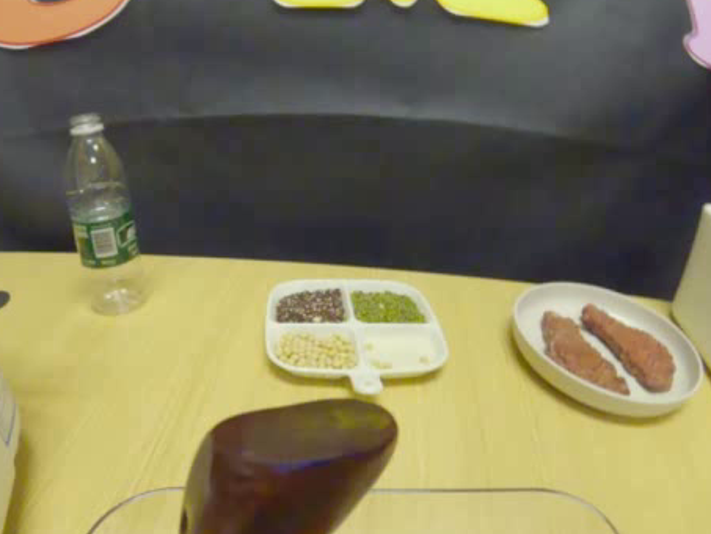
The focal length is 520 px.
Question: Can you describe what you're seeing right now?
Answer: I see a light wooden table with a bottle, a white divided dish of beans and a bowl holding two reddish-brown pieces that look like meat, with a dark rounded object in the foreground and a black backdrop behind.

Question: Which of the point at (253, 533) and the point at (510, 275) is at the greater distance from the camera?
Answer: the point at (510, 275)

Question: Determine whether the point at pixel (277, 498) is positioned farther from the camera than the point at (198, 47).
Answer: nope

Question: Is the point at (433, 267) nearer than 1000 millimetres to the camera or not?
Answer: yep

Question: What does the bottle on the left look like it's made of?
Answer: Clear plastic

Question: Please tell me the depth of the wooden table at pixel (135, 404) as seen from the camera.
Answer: 347 millimetres

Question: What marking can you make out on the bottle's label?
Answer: The green label has a white barcode patch on it.

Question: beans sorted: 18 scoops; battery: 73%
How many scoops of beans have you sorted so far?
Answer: 18 scoops

